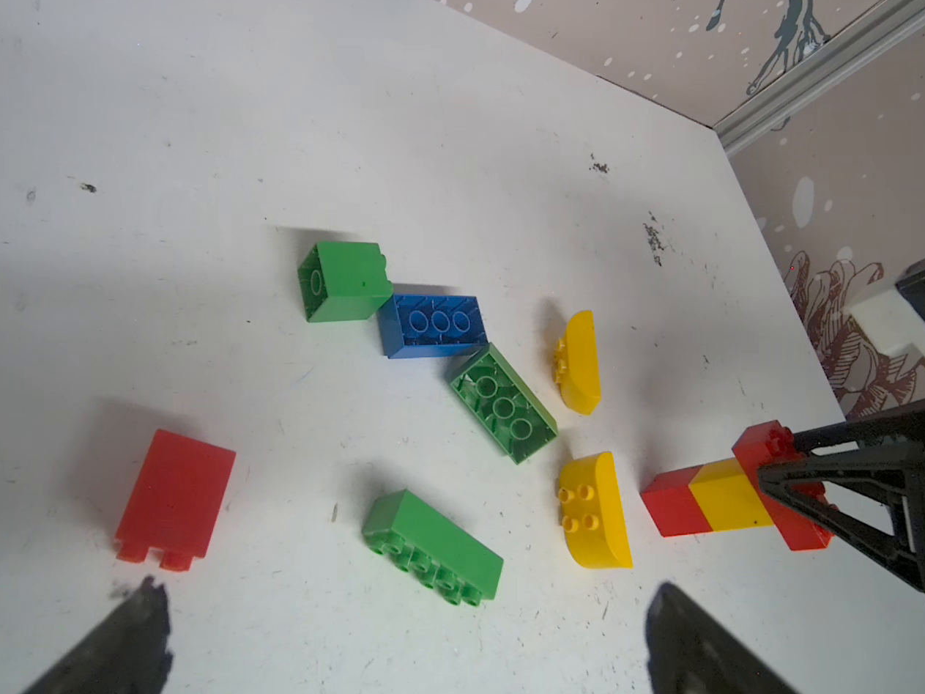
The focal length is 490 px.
Q: Along the approach axis, how far is the loose red brick located at (x=176, y=496) ahead of the jaws? I need it in mm. Number only.
A: 76
Q: Is the loose red brick located at (x=176, y=496) on the left or right of the gripper as seen in the photo?
A: left
